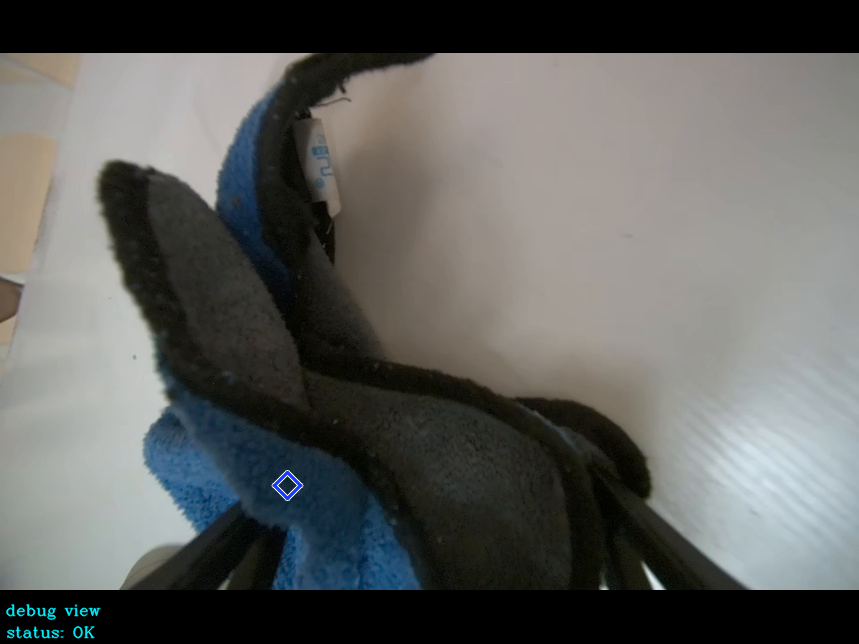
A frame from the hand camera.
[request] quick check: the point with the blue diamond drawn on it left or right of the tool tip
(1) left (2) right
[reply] (1)
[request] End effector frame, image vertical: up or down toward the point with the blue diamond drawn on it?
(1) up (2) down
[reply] (1)
